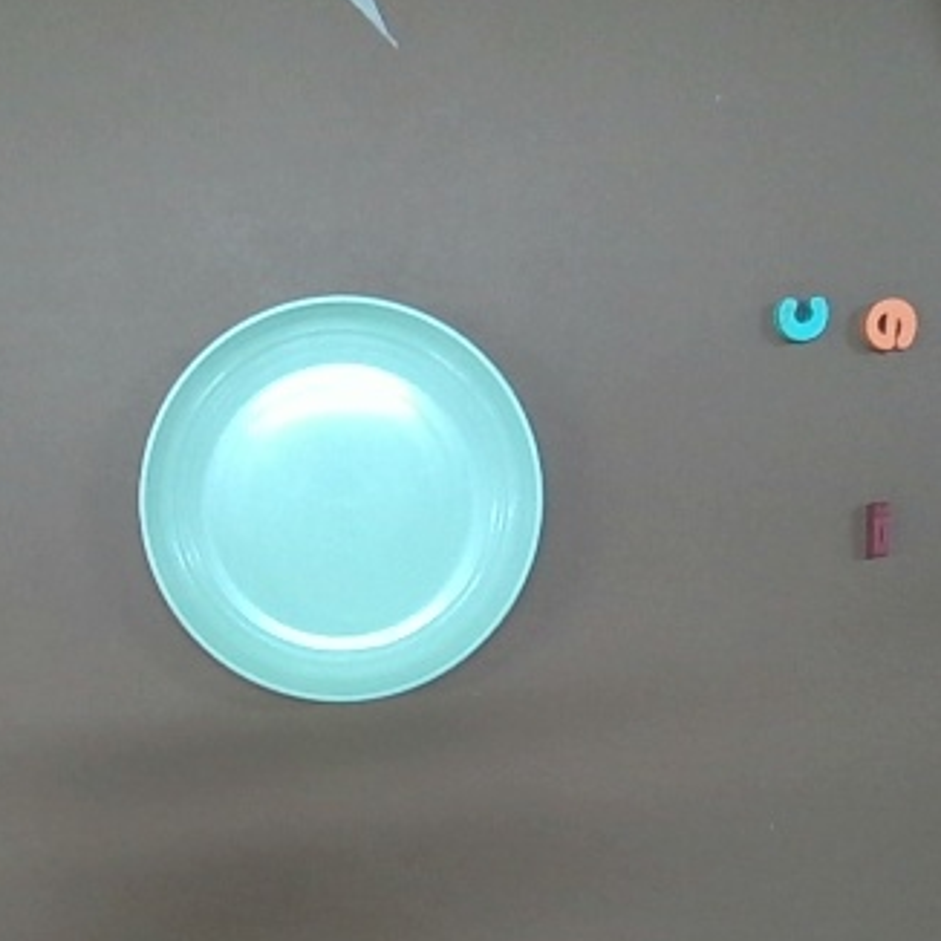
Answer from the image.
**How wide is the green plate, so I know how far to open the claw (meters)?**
0.197

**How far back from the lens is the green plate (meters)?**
0.564

